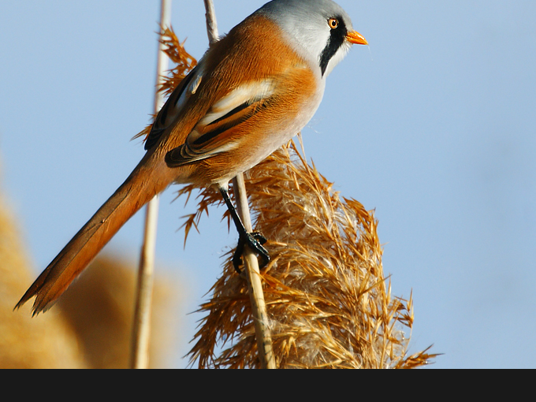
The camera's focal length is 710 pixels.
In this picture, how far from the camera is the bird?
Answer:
around 24.5 cm
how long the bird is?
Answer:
around 15.0 cm
